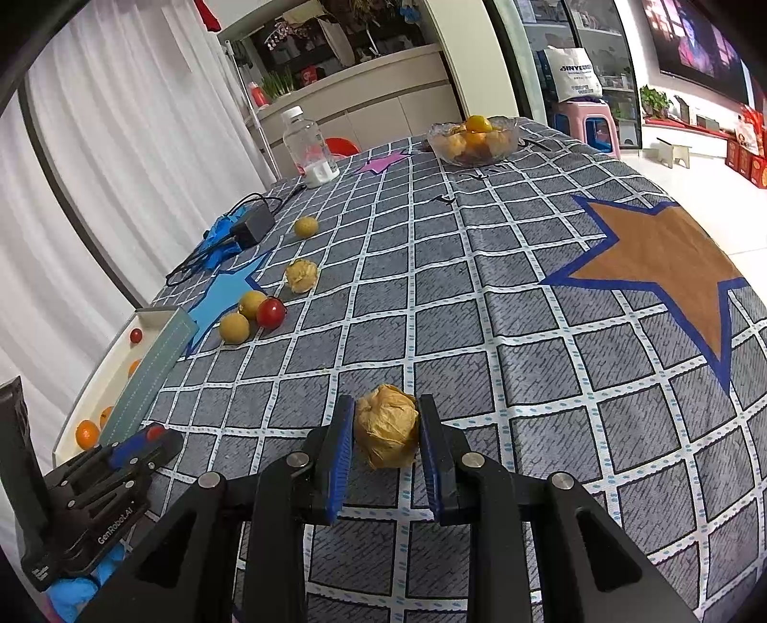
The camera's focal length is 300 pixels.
### Is the breadth of the wrinkled tan-yellow fruit near (302, 273) smaller than 0.01 m? Reply YES or NO.
NO

### Now find how far the wrinkled tan-yellow fruit near (302, 273) is from the yellow fruit near (235, 327). Answer in m.
0.070 m

